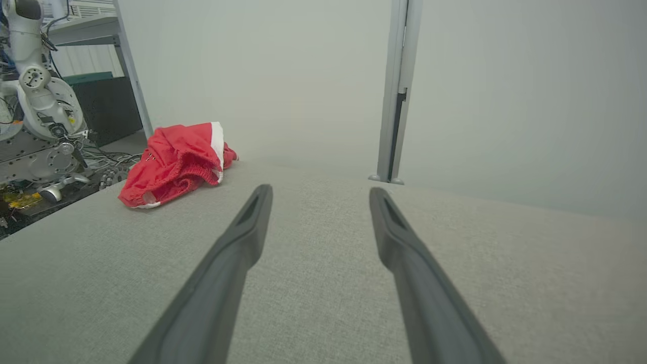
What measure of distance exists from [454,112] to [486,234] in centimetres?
40.5

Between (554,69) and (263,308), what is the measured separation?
0.711 meters

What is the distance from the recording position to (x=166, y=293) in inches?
9.81

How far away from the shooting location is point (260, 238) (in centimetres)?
8.8

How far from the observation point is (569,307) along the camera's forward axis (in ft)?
0.719

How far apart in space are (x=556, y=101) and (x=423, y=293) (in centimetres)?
70.4

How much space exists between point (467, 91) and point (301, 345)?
0.637 m

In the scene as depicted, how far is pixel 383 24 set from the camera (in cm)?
59.9

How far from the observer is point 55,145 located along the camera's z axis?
3.161ft

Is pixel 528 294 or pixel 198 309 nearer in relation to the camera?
pixel 198 309

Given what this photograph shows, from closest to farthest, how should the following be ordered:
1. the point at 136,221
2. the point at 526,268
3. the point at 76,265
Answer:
the point at 526,268, the point at 76,265, the point at 136,221

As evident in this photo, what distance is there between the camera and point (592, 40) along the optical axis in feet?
1.511

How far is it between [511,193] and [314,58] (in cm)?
64.6

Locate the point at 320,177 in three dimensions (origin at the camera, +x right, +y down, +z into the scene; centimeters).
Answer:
(-0.3, -0.3, 48.7)

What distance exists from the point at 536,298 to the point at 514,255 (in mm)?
62

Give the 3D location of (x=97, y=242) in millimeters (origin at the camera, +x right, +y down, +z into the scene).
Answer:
(-302, 85, 322)

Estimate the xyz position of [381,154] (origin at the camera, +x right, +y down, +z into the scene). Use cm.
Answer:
(17.9, -7.3, 74.4)

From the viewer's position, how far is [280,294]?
0.243 metres

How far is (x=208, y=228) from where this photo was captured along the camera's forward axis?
33.7 centimetres

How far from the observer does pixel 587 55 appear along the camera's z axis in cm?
47.4

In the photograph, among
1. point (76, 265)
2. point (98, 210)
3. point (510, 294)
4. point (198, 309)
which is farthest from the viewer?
point (98, 210)

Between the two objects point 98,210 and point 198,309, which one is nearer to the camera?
point 198,309

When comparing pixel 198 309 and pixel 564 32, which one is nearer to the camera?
pixel 198 309
